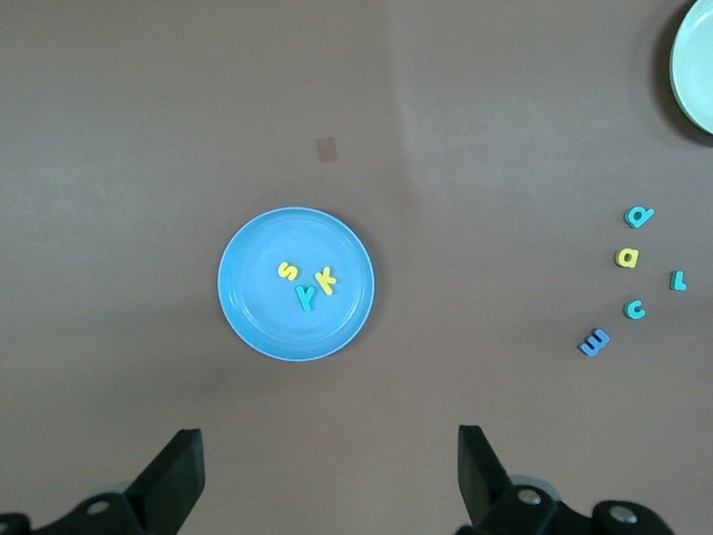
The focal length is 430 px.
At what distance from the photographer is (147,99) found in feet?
1.76

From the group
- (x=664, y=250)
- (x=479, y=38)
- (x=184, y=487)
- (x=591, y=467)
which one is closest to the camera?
(x=184, y=487)

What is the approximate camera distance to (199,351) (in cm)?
58.0

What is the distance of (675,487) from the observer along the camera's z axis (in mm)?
613

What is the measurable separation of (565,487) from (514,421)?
0.418ft

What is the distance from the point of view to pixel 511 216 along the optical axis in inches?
22.16

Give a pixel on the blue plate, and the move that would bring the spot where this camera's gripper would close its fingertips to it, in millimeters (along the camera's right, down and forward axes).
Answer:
[265,321], offset (-114, 2, 404)

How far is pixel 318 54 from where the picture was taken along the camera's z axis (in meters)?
0.53

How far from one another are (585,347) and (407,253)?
275 mm

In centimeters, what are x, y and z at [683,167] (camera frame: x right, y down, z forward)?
(42.2, -13.6, 55.8)

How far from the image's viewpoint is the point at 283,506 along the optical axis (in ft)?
2.00

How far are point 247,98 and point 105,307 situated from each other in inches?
13.05

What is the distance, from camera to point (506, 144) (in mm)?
551

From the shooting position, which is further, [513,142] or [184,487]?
[513,142]

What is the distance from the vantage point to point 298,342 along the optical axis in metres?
0.57

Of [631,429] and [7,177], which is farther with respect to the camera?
[631,429]

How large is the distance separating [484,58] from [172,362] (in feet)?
1.86

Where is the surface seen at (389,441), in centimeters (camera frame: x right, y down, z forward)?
(4.1, 23.6, 60.0)
